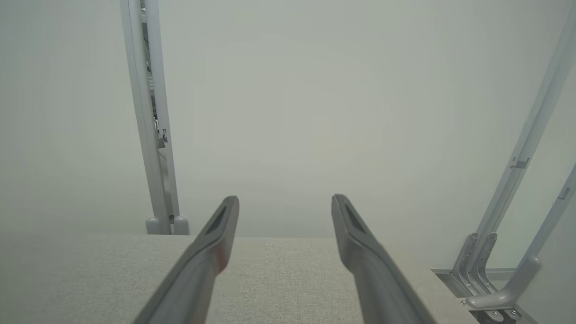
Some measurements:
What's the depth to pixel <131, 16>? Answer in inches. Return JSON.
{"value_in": 20.7}
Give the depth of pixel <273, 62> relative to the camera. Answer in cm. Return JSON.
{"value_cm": 57.7}
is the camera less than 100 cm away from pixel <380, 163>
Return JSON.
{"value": true}
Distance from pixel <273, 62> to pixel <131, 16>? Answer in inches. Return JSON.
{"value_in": 13.1}
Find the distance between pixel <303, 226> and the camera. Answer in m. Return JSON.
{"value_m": 0.719}
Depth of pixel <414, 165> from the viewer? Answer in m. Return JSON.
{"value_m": 0.672}
